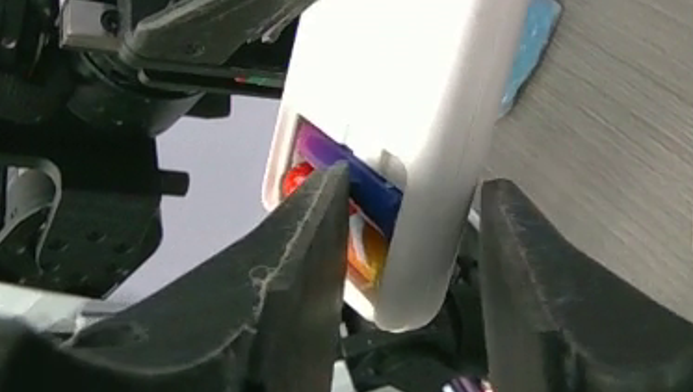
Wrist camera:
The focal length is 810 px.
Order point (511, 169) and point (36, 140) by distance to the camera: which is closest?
Point (36, 140), it seems.
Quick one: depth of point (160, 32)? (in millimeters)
About 170 mm from the camera.
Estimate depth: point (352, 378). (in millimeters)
The camera is 485 mm from point (352, 378).
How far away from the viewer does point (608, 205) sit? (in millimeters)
511 mm or so.
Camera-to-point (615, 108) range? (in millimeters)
Roughly 513 mm from the viewpoint.
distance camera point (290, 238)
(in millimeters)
Approximately 110 mm.
